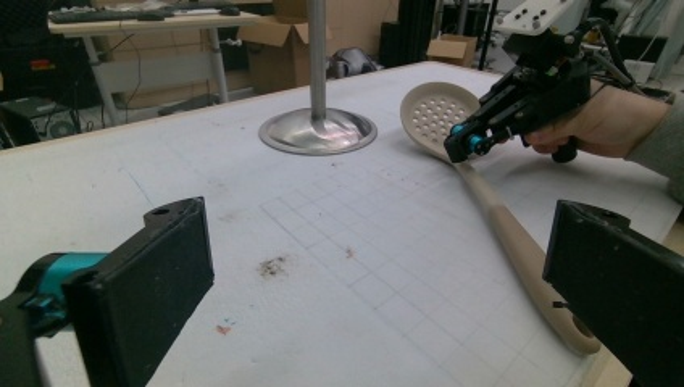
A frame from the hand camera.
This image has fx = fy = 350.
- Which is nearer in depth, the spot at pixel (639, 60) or the spoon @ (515, 242)? Answer in a sentence.
- Looking at the spot at pixel (639, 60) and the spoon @ (515, 242), the camera sits closer to the spoon @ (515, 242).
- Does the spot at pixel (249, 362) lie farther from the camera than the spot at pixel (289, 173)? Reply YES or NO.
- NO.
- The spot at pixel (426, 102) is how far from the spoon @ (515, 242)? Answer in a sentence.
- As the crow flies, the spoon @ (515, 242) to the spot at pixel (426, 102) is 22.8cm.
- Which is closer to the camera if you compare the spot at pixel (426, 102) and the spot at pixel (87, 86)? Answer in a sentence.
- In the comparison between the spot at pixel (426, 102) and the spot at pixel (87, 86), the closer to the camera is the spot at pixel (426, 102).
- what depth is the spot at pixel (218, 141) at
Answer in a sentence.
- Seen from the camera, the spot at pixel (218, 141) lies at a depth of 41.9cm.
